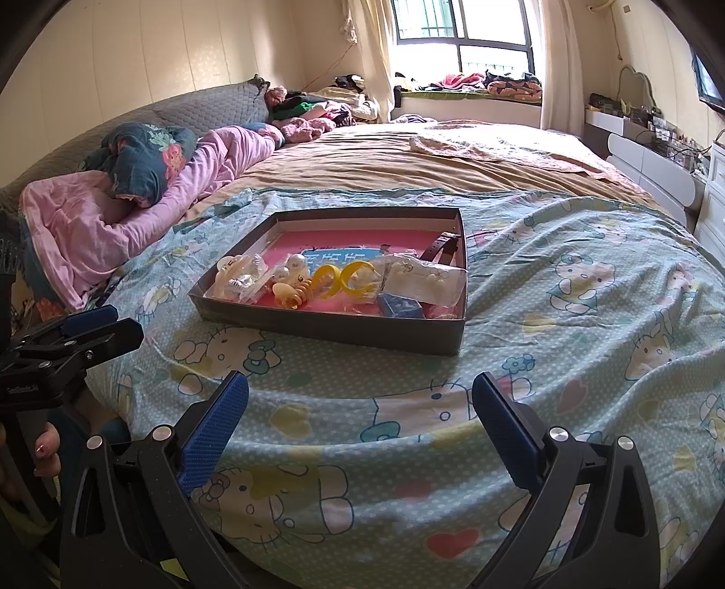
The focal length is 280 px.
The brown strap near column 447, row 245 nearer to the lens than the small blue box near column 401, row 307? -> nope
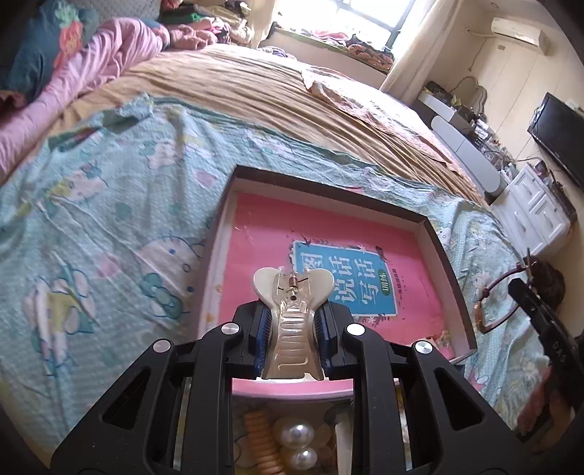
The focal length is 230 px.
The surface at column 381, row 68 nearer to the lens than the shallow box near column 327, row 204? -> nope
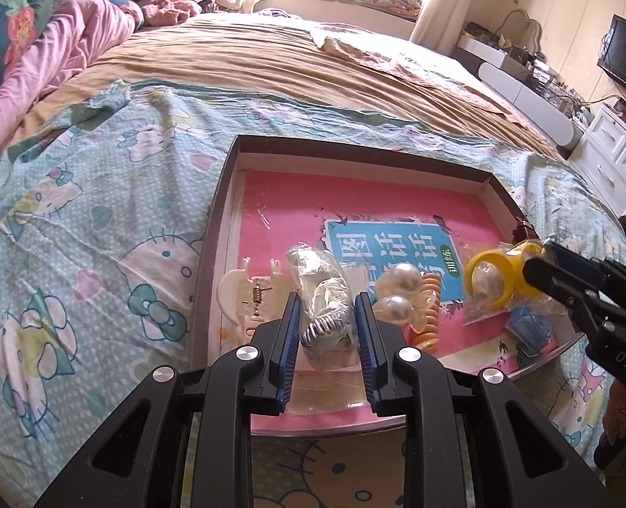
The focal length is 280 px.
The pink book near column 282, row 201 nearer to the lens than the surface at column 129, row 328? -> nope
